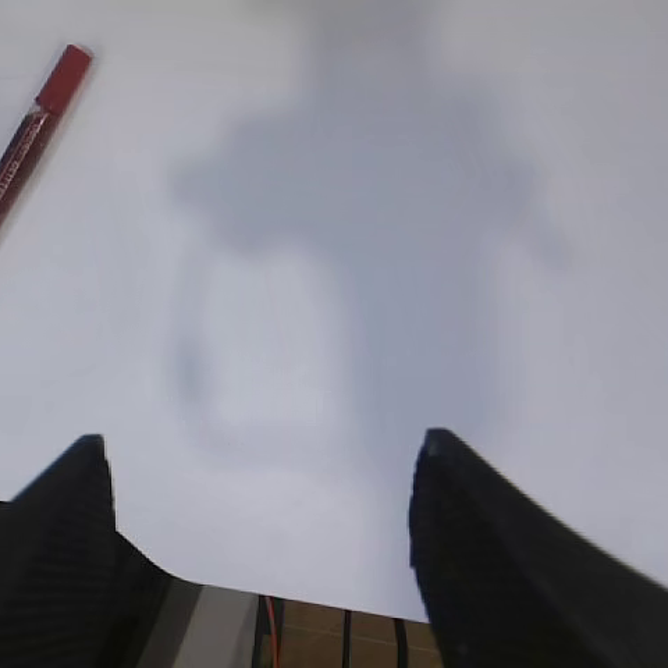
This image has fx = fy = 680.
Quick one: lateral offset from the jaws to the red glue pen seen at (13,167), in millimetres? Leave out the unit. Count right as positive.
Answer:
-113
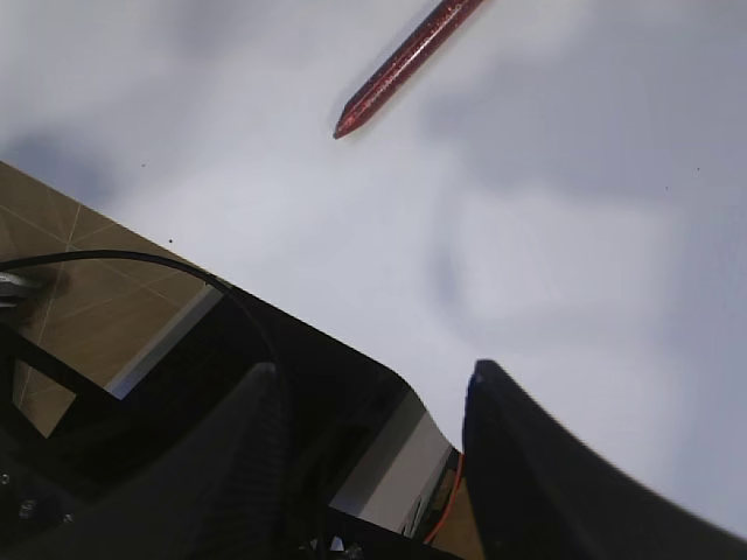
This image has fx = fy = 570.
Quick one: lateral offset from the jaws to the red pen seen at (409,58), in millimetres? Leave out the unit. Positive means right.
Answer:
+23
